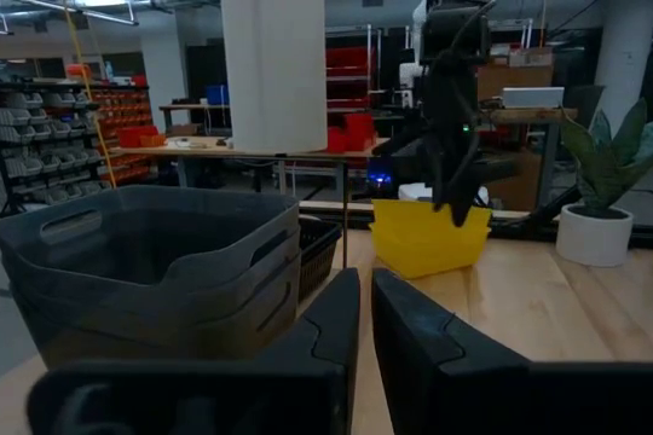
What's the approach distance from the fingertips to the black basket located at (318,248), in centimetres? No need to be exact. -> 31 centimetres
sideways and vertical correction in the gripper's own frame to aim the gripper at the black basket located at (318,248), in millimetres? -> Left by 30 millimetres; down by 124 millimetres
